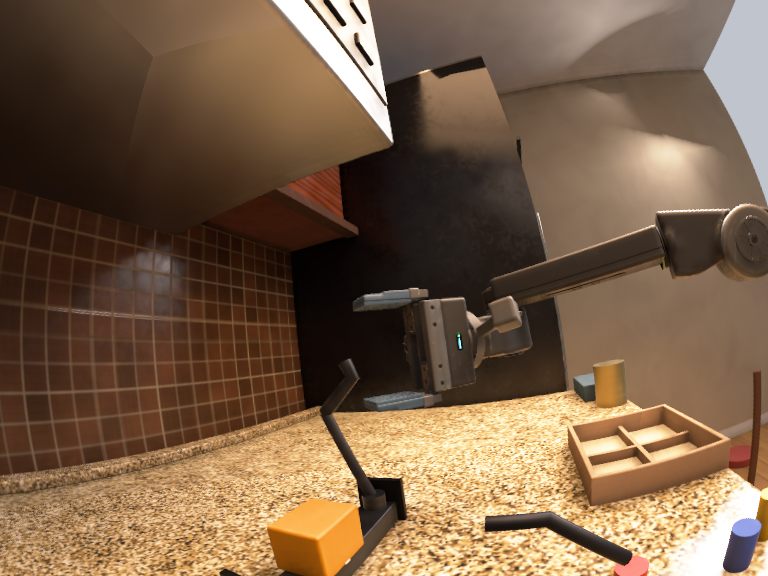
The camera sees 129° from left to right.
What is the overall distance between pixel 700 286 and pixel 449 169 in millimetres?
2083

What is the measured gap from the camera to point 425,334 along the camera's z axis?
348 millimetres

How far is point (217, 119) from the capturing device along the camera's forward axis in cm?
40.1

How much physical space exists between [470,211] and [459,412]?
65.5cm

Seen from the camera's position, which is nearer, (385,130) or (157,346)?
(385,130)

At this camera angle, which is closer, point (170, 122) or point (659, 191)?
point (170, 122)

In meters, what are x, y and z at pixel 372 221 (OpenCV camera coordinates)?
(-0.043, -0.248, 1.258)

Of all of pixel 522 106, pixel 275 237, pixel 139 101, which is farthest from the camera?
pixel 522 106

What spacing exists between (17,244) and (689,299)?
3.15 meters

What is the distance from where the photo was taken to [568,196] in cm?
212.3

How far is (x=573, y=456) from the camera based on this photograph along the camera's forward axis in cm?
42.4

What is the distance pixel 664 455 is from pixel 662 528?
0.18m

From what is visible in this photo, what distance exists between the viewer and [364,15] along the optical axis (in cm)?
50.2

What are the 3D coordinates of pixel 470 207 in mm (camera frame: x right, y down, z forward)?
(296, -275, 1121)

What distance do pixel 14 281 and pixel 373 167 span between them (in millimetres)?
1224

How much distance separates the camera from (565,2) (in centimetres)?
139.8

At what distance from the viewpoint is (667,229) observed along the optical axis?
26.8 centimetres

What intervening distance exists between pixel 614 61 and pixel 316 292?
9.271 ft

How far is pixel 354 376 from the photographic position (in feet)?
1.23

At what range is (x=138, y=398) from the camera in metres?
0.65

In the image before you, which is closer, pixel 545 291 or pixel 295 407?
pixel 545 291

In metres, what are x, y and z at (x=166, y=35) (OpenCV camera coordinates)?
(-0.230, -0.267, 0.239)

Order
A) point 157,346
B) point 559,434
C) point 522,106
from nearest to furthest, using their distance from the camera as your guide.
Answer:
point 559,434, point 157,346, point 522,106
